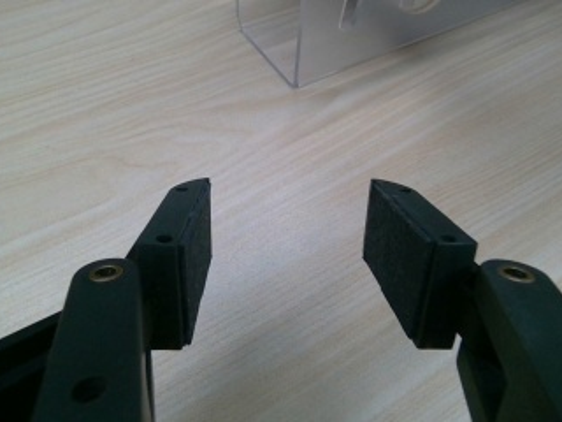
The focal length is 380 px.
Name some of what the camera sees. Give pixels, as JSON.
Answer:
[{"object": "clear stand", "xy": [306, 44]}]

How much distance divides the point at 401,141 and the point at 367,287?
8.1 centimetres

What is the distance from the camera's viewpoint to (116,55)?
21.6 cm

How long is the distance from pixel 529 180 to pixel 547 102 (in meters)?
0.060

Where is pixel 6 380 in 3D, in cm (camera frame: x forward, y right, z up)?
(6.0, -4.5, -2.8)

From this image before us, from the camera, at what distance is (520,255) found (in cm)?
16.1

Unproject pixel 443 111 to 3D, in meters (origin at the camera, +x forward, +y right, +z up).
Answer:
(0.204, 0.086, 0.052)

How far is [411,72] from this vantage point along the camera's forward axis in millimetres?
220

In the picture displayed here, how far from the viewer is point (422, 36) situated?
233 mm

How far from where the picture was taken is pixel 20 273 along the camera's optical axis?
0.144 meters

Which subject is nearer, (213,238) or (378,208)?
(378,208)

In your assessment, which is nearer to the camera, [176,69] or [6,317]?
[6,317]

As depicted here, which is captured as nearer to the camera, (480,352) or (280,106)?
(480,352)

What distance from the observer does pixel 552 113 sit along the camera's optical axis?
0.682 ft

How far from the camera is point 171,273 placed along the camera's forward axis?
0.076 m

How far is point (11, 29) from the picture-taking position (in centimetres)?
22.4

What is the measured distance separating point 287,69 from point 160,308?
17.1 cm

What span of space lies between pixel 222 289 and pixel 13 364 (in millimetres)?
85
